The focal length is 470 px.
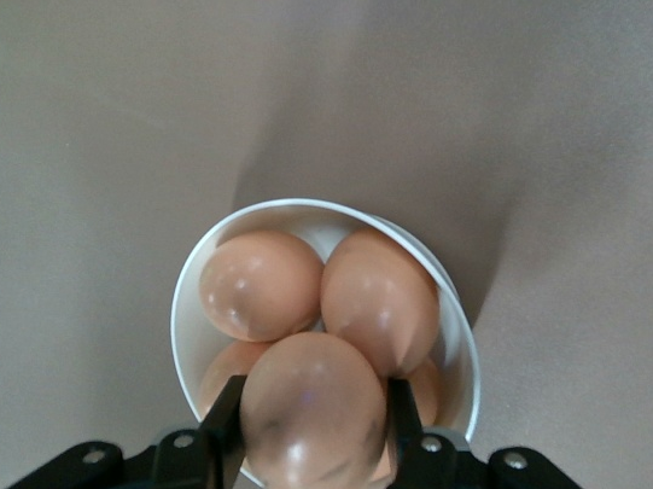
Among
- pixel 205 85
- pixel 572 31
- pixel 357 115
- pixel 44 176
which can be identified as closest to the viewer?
pixel 572 31

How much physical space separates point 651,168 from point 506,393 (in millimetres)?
97

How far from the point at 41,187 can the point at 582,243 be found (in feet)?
0.859

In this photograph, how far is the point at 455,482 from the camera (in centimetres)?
10.6

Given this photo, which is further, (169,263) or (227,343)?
(169,263)

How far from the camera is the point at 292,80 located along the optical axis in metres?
0.186

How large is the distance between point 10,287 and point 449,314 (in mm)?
258

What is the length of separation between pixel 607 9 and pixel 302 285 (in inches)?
5.22

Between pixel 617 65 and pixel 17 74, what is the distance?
0.273 meters

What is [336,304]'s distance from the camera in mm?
151

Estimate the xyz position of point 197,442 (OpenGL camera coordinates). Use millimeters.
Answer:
(-32, -49, -119)

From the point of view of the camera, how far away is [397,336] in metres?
0.142

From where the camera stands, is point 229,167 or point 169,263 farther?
point 169,263

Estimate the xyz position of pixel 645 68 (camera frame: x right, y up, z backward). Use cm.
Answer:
(10.1, 5.6, -14.0)

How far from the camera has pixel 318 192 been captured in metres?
0.191

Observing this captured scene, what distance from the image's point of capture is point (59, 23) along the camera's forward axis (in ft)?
0.743

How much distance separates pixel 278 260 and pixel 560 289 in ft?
0.334

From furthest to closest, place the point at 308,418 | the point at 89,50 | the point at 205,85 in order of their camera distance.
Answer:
the point at 89,50
the point at 205,85
the point at 308,418

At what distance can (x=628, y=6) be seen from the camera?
13.9 centimetres

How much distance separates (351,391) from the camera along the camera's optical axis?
5.09 inches

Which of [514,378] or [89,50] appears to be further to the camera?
[89,50]

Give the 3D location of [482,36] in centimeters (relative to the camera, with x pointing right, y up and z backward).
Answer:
(5.4, 7.2, -15.7)

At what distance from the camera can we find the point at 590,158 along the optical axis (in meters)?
0.152
